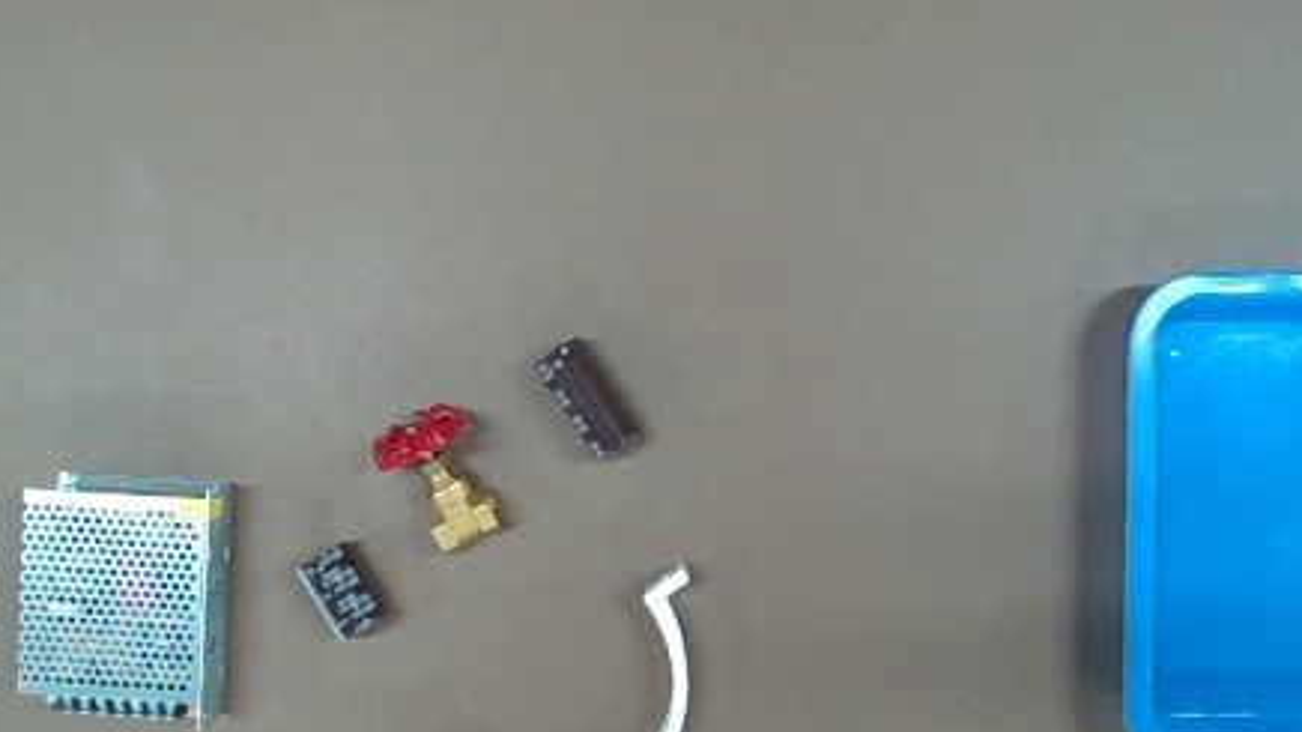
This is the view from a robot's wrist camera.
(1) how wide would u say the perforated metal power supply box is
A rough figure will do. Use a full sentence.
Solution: Width-wise, the perforated metal power supply box comes in at 10 centimeters.
